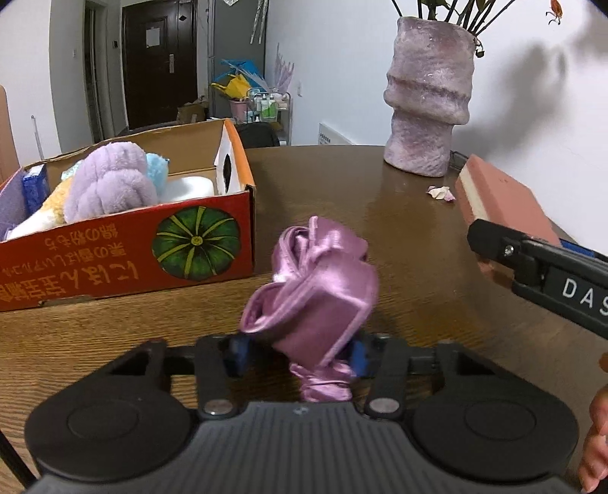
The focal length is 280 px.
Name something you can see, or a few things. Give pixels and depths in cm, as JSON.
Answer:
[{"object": "purple plush", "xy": [106, 186], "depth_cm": 13.3}, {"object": "light blue plush", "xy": [156, 171], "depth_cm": 22.6}, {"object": "pink satin cloth", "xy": [319, 289], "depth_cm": 10.4}, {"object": "orange cardboard box", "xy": [125, 247], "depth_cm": 15.4}]

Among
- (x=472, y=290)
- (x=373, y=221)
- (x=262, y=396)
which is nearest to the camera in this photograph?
(x=262, y=396)

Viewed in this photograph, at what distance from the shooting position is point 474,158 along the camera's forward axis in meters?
0.172

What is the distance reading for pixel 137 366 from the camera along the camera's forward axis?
3.05 inches

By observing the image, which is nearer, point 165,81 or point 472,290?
point 472,290

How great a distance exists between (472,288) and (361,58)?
3.189ft

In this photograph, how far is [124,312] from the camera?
168mm

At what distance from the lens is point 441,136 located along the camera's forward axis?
35.5cm

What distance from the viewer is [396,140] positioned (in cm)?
38.9

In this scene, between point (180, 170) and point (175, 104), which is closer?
point (180, 170)

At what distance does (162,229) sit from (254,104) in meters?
1.748

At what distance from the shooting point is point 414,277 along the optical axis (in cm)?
21.5

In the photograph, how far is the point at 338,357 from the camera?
0.112m

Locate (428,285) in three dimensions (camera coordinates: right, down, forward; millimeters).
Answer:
(100, 24, 209)

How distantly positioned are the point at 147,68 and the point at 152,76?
16.2 cm

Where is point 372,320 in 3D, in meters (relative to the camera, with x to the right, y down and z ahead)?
(0.046, 0.043, 0.181)

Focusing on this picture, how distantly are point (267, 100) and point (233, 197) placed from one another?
1.645 m

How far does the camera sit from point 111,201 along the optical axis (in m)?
0.135
